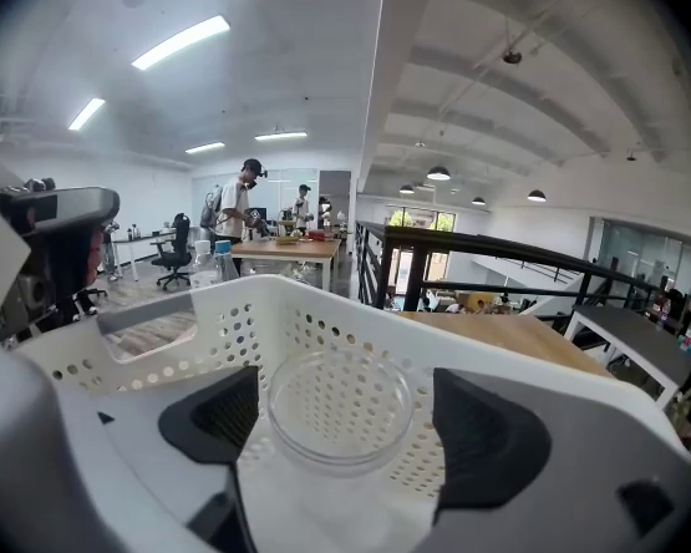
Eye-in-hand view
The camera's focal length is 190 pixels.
How far off is pixel [192, 349] from pixel [188, 197] in m? A rough figure will do. Number only.
Answer:
8.0
i need the depth for pixel [387, 198]
Answer in m. A rough figure will do. Number only.
Answer:
6.5
Tell me how far it is between pixel [356, 122] and pixel [487, 196]. Answer in m. A rough figure will do. Number only.
Answer:
5.1
From the camera, how far is pixel [188, 197] in m? A rough figure will do. Number only.
Answer:
5.2
